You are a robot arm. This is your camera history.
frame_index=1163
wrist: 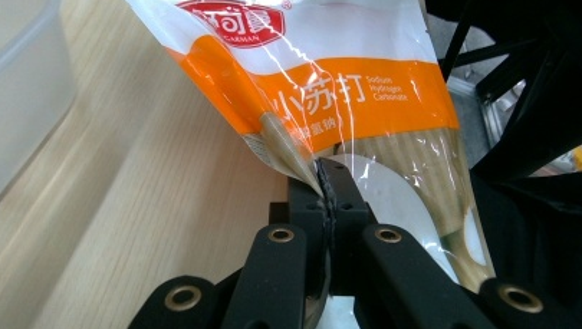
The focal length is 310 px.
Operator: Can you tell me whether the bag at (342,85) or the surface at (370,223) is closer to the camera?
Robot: the surface at (370,223)
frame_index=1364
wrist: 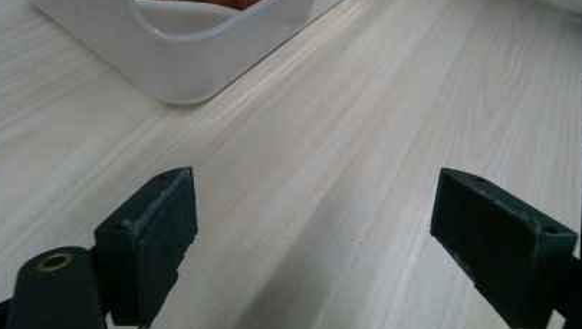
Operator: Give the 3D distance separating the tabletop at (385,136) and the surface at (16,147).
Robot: 18.3 centimeters
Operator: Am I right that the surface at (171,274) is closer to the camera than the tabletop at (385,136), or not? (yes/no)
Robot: yes
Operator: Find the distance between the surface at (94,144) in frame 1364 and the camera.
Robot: 14.3 centimeters
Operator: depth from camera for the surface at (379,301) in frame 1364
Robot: 13.6 centimeters
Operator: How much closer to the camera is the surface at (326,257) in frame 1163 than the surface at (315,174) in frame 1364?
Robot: 8.0 centimeters
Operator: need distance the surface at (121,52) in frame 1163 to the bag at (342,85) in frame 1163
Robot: 11.4 centimeters
